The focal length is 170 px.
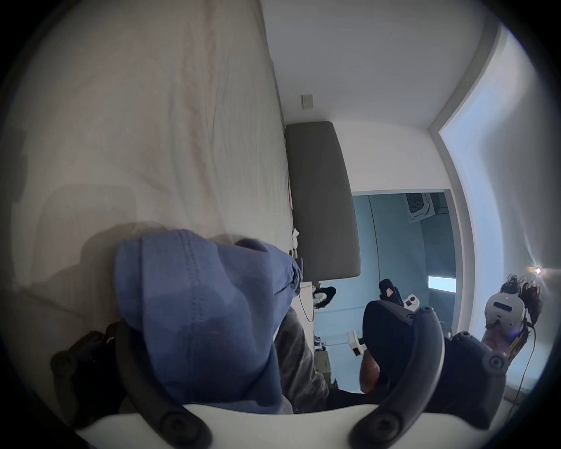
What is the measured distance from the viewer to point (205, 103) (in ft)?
0.40

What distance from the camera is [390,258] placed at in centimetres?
435.0

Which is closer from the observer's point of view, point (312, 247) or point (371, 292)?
point (312, 247)

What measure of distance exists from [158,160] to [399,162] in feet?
5.98

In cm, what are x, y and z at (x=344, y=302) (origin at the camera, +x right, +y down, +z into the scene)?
(187.0, 226.5, 427.2)

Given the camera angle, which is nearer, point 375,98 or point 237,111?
point 237,111

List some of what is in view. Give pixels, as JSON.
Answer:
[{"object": "shirt", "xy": [197, 318]}]

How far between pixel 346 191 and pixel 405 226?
480.5cm

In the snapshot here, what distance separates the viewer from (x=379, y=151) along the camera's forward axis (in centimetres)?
133.5

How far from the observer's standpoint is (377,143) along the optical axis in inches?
53.24

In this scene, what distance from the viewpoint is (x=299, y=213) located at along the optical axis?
1.28 meters

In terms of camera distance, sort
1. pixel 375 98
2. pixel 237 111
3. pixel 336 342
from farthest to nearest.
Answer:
pixel 336 342 > pixel 375 98 > pixel 237 111

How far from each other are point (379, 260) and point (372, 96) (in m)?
4.57

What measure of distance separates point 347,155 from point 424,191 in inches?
34.93

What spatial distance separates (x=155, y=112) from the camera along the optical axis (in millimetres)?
67

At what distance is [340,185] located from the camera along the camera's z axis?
1.26 meters

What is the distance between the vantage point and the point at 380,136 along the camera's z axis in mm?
1362

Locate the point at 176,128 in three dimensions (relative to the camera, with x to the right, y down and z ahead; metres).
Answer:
(-0.073, -0.068, 0.089)
